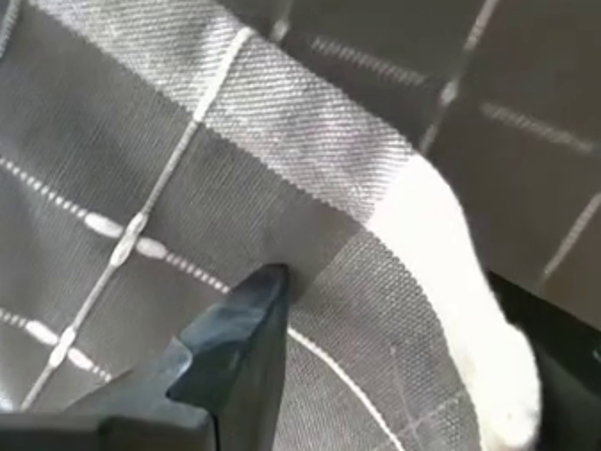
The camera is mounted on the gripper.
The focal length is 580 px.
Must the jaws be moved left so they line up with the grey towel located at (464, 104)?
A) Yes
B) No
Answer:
B) No
